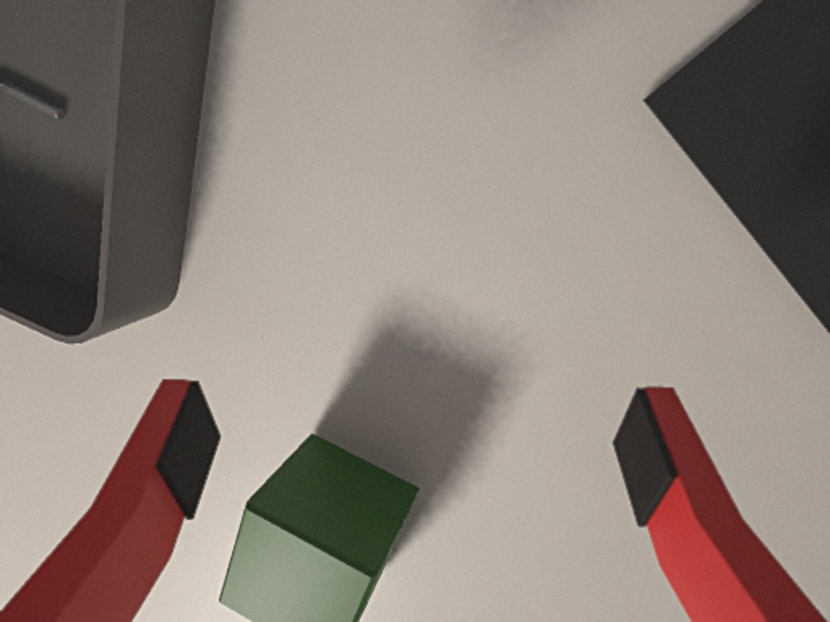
Operator: Closer to the jaws, the cube at pixel (315,538) or is it the tray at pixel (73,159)?
Robot: the cube
Operator: what's the side-to-side gap from the fingers to the point at (13,242)
Robot: left by 16.5 centimetres
Operator: Find: distance between gripper tips and the point at (479,604).
Robot: 13.0 centimetres
Operator: how much left or right till im lined up with the point at (775,182)
Robot: right by 8.9 centimetres
Operator: how much further does the gripper need to advance to be level with the point at (775,182)
Robot: 5.2 centimetres
